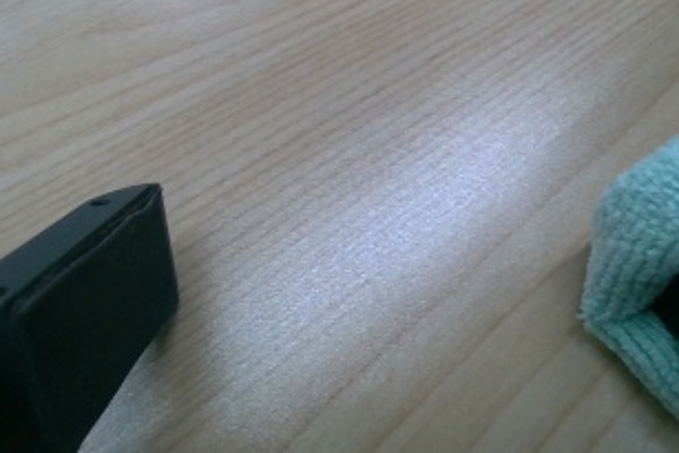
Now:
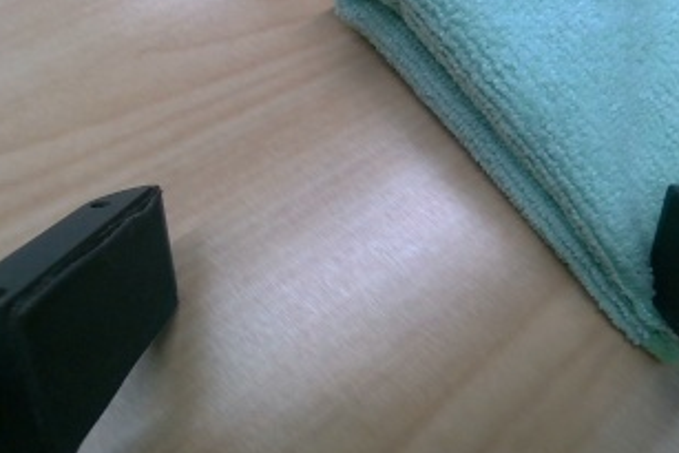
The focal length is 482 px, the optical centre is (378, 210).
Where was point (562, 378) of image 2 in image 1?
[494, 340]
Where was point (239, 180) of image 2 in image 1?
[178, 154]
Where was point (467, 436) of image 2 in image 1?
[396, 398]
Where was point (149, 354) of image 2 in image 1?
on the gripper
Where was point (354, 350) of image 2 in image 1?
[286, 316]
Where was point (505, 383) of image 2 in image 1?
[436, 346]
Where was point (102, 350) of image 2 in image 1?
on the gripper
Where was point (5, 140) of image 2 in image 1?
out of view
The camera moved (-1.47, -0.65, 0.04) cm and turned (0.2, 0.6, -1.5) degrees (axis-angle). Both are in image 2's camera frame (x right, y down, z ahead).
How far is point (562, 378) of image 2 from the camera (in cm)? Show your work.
Match in image 1: (494, 340)
Lens distortion: small
Without the rotation = (494, 340) rotated by (-0.2, -0.6, 1.5) degrees = (485, 344)
Parallax in x = 485 - 562 = -77 px
Pixels from centre = 485 - 378 = 107 px
Depth = (focal length × move right - pixels from centre × move ahead) / parallax = (482 × (-1.47) - 107 × 0.04) / (-77) = (-708.54 - 4.28) / (-77) = -712.82 / (-77) = 9.3 cm
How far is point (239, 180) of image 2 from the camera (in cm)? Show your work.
Match in image 1: (178, 154)
Lens distortion: small
Without the rotation = (178, 154) rotated by (-0.2, -0.6, 1.5) degrees = (174, 150)
Parallax in x = 174 - 239 = -65 px
Pixels from centre = 174 - 378 = -204 px
Depth = (focal length × move right - pixels from centre × move ahead) / parallax = (482 × (-1.47) - (-204) × 0.04) / (-65) = (-708.54 - (-8.16)) / (-65) = -700.38 / (-65) = 10.8 cm
